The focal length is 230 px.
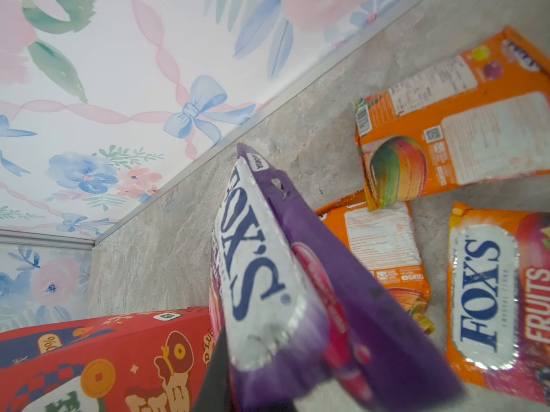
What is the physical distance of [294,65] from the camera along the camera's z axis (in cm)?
37.7

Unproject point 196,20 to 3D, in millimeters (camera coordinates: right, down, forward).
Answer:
(-103, -225, 287)

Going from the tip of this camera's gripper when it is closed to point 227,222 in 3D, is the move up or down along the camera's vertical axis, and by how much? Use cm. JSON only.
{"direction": "up", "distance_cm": 4.4}

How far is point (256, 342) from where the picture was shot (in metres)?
0.06

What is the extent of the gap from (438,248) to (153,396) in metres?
0.29

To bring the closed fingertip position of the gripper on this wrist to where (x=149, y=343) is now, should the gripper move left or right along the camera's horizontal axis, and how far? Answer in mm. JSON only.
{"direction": "left", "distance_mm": 113}

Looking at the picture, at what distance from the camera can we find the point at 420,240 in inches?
9.78

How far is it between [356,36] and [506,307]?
336 millimetres

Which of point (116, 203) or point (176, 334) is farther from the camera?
point (116, 203)

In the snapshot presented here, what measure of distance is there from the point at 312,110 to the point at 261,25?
0.13m

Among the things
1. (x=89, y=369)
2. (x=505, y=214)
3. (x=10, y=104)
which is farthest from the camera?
(x=10, y=104)

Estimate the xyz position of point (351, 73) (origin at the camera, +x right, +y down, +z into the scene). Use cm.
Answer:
(9.9, -16.7, 33.0)

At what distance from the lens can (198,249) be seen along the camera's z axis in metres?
0.42

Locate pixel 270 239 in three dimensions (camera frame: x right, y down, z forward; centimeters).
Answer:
(-0.2, 1.1, 7.8)

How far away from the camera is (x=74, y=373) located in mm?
160

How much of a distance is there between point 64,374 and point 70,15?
0.36 m

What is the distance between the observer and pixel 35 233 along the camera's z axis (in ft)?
2.06

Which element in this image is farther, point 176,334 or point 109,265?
point 109,265

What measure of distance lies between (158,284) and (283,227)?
1.596 ft

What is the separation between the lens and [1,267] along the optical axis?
559 mm

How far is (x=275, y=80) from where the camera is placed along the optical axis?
0.39 meters

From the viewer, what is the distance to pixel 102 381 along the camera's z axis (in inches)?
6.75

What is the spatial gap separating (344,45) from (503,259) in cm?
30.9

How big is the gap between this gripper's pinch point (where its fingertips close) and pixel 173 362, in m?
0.20

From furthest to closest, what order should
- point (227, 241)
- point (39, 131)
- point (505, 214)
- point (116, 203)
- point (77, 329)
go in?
point (116, 203), point (39, 131), point (77, 329), point (505, 214), point (227, 241)

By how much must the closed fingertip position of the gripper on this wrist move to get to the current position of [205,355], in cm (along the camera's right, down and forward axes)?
(-7.0, 11.8, 17.5)

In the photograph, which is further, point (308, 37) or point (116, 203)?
point (116, 203)
